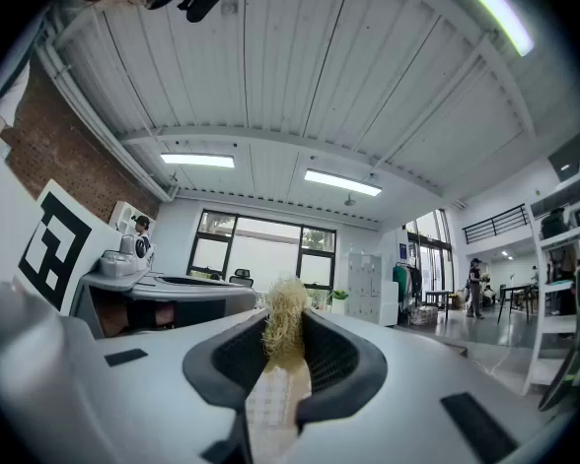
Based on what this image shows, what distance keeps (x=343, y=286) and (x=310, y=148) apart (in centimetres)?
274.2

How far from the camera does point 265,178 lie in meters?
2.75

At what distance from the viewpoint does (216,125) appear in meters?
1.66

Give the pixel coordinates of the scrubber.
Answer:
(285, 321)

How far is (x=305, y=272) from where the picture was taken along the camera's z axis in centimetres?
360.0

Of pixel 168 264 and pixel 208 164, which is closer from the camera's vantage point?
pixel 208 164

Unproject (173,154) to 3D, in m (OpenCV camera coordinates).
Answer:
(-1.675, -1.138, 1.682)

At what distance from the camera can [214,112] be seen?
4.825 feet

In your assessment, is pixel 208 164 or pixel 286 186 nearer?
pixel 208 164

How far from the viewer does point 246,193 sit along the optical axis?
3.33 meters

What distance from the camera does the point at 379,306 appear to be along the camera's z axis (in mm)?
2802

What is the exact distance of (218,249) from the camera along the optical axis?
11.131ft

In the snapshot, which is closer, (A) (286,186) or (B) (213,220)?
(A) (286,186)

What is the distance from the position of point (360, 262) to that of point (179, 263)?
4.06m

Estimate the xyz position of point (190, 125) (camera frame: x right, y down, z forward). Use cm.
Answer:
(-138.7, -151.4, 161.4)

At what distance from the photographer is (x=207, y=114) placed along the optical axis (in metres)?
1.49

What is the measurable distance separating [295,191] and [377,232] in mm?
2702

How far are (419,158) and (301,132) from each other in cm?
178.4
